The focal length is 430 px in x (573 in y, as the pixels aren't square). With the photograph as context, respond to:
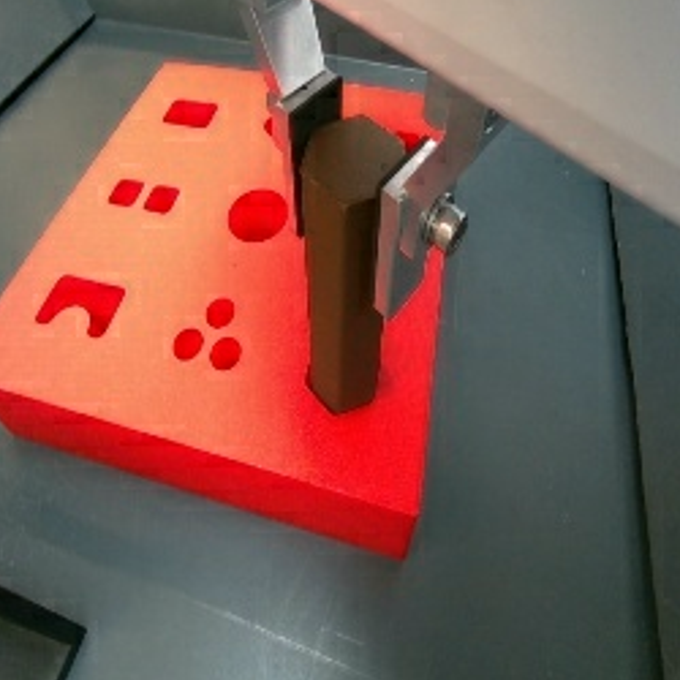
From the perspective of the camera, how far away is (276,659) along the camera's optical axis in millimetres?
189

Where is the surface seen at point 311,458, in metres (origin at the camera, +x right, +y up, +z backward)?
(-0.012, -0.038, -0.180)

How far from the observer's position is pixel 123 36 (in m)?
0.452

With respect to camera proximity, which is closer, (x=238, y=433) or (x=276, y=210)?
(x=238, y=433)

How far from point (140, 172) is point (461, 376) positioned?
0.731ft

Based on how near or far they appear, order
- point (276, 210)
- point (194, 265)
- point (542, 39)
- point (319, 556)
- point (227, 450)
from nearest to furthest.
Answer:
1. point (542, 39)
2. point (227, 450)
3. point (319, 556)
4. point (194, 265)
5. point (276, 210)

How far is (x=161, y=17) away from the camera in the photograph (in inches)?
17.75

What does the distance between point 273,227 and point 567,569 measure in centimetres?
21.6

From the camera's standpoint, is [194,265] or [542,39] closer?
[542,39]

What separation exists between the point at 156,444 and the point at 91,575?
0.215ft

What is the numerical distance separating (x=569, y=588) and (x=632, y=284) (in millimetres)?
155

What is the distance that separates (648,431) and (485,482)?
8.8 centimetres

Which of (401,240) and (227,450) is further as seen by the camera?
(227,450)

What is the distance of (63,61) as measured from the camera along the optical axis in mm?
429

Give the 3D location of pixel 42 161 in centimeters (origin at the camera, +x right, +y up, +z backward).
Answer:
(-25.5, 11.5, -35.3)

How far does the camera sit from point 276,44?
0.399 ft

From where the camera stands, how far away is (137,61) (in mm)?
426

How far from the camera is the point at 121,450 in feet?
0.683

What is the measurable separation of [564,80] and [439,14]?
22 millimetres

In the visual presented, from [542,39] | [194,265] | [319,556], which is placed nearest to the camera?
[542,39]

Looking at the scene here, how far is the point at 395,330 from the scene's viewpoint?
210mm

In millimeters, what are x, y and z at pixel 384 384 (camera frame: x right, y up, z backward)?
(20, -15, -196)

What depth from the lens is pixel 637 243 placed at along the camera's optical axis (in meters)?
0.279
